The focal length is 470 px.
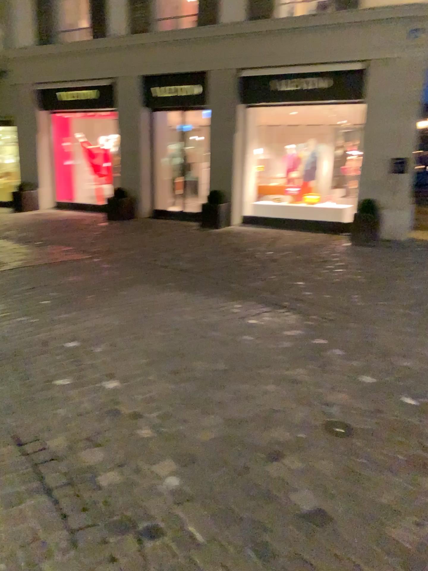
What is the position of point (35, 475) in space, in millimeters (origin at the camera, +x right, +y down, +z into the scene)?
(-757, 835, 2008)

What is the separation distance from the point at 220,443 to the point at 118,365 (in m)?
1.09

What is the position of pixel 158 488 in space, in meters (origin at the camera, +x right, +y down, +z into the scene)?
(-0.22, 0.85, 1.92)

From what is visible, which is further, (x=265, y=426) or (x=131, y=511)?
(x=265, y=426)

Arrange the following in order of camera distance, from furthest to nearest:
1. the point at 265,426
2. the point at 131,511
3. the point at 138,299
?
the point at 138,299 > the point at 265,426 > the point at 131,511

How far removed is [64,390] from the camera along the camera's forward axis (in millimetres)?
2748

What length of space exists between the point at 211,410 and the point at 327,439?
24.3 inches

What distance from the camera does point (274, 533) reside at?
170cm

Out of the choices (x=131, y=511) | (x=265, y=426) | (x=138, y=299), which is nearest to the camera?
(x=131, y=511)

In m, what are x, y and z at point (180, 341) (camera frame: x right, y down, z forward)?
(-0.24, 0.46, 3.49)

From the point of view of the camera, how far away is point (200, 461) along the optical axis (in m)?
2.09

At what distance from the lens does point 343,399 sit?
268 cm

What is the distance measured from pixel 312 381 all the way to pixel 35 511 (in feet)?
5.61

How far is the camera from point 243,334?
3.67 m

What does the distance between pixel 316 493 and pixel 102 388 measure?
1.40 meters

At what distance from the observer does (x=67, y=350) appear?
10.9 ft

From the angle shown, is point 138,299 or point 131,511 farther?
point 138,299

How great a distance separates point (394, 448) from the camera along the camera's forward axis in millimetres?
2219

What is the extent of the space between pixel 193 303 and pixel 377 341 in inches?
66.5

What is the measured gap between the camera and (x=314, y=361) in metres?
3.20

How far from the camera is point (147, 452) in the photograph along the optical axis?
2.16 meters

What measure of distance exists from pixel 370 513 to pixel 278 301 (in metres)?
2.89
